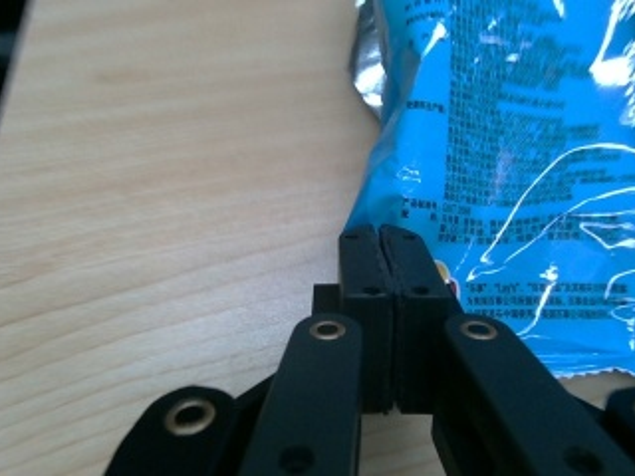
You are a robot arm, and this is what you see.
- Seen from the camera, which is farther off, the spot at (433, 233) or the spot at (556, 112)?
- Probably the spot at (556, 112).
- Estimate, in the real 3D scene, the distance from the spot at (433, 233) to the blue snack bag @ (526, 169). [m]
- Around 0.04m.
- If you stretched a string from the spot at (223, 379) straight to the spot at (70, 88), how long would it be (m)?
- roughly 0.14m
- Please tell me the depth of the blue snack bag @ (526, 169) as seen from the camera. [m]
- I'd say 0.13m.
- Need depth of the spot at (223, 379) from the camera. [m]
- Looks like 0.12m.
- what depth is the spot at (606, 365) at
[m]
- It's roughly 0.10m from the lens.
- How far is the spot at (0, 38) from where the picture was taken (m)?
- Depth: 1.12m.
- how far behind the spot at (203, 237), depth-wise, is the spot at (70, 88) (m)?
- Around 0.04m, I think.
